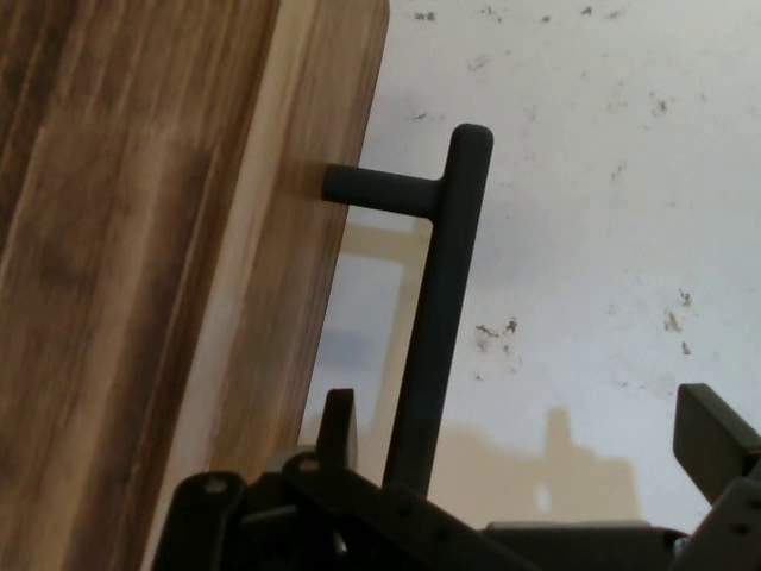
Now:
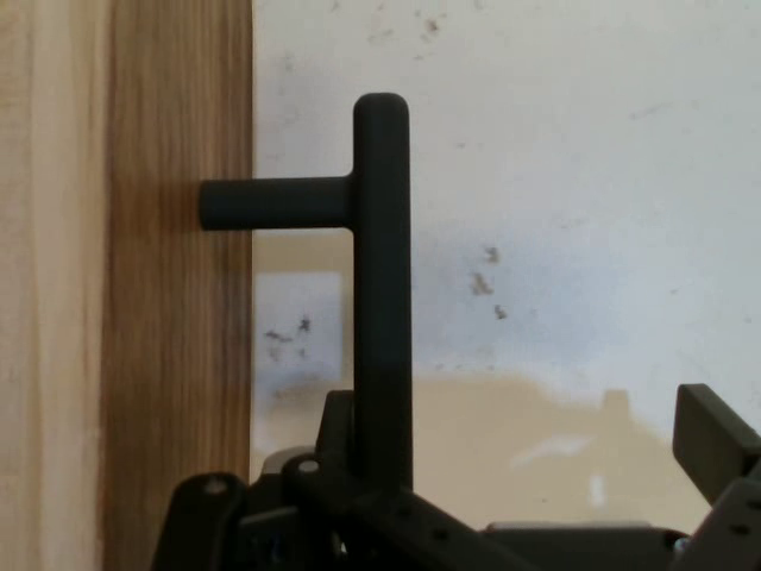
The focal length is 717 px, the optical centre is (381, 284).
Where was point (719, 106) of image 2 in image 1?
out of view
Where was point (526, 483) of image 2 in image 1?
[684, 497]
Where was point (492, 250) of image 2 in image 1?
[687, 296]
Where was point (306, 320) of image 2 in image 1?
[513, 322]
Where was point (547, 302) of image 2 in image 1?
[728, 349]
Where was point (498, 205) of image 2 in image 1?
[698, 259]
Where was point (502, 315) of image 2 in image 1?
[686, 352]
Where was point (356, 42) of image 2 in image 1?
[596, 105]
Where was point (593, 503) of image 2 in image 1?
hidden
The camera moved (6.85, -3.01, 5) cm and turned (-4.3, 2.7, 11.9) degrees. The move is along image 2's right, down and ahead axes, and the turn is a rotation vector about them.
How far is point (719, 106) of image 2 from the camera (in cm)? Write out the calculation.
In image 1: out of view, so can't triangulate
Estimated depth ≈ 24.8 cm
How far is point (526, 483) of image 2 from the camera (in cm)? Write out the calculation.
In image 1: (684, 497)
Lens distortion: small
Without the rotation = (684, 497) rotated by (4.3, -2.7, -11.9) degrees = (671, 376)
Shift in x = 671 - 526 = 145 px
Pixels from centre = 671 - 381 = 290 px
Depth = (focal length * move right - pixels from centre * move ahead) / shift = (717 * 6.85 - 290 * 5) / 145 = (4911.45 - 1450) / 145 = 3461.45 / 145 = 23.9 cm
